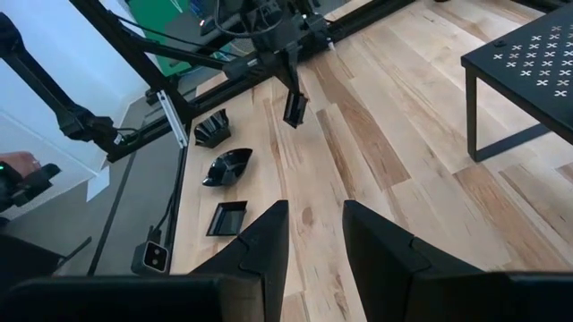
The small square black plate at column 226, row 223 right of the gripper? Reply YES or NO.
NO
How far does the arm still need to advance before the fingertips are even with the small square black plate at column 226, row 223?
31.2 centimeters
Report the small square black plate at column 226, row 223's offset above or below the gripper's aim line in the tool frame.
20.6 centimeters down
